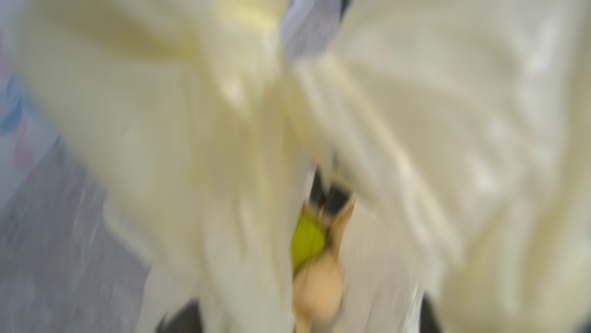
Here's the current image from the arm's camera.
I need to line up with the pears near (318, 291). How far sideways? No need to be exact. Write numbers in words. Six millimetres right.
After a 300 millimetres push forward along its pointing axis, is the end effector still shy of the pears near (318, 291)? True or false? False.
